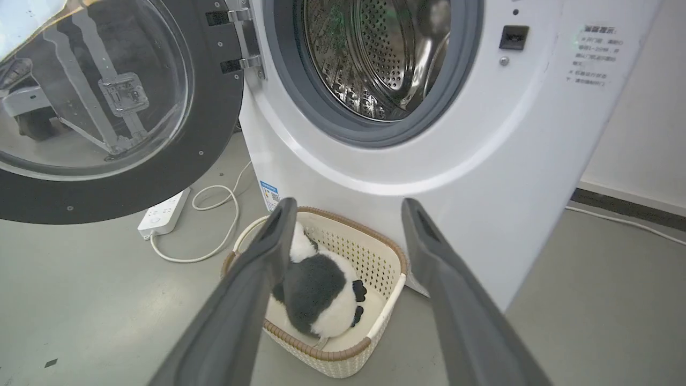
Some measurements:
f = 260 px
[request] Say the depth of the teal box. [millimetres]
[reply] Not in the image.
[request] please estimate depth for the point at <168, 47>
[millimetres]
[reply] 395
